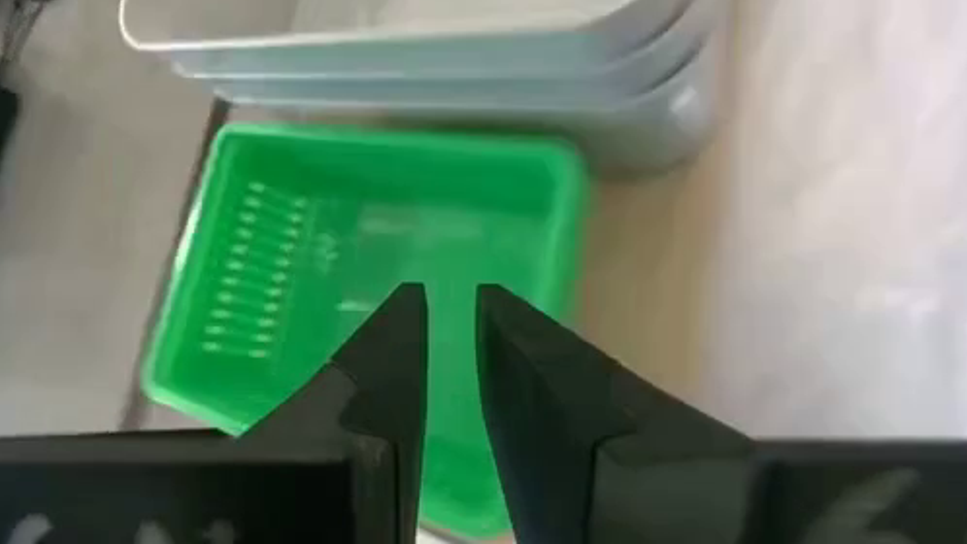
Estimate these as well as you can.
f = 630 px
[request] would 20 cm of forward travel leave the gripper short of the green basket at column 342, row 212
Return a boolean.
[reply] true
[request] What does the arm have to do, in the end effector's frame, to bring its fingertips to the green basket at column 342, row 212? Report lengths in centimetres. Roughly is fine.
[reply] 4 left, then 7 down, then 24 forward
